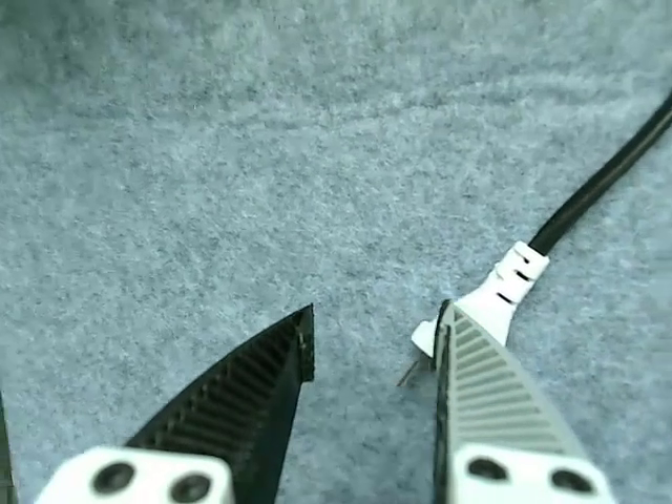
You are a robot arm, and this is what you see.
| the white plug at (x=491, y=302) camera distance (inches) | 6.2 |
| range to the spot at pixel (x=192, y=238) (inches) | 8.1 |
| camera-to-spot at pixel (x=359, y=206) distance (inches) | 7.0 |
